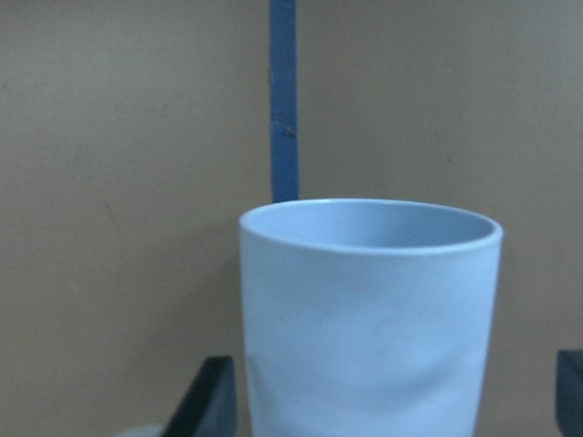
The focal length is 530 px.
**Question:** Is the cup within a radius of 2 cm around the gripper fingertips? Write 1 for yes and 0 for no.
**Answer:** 0

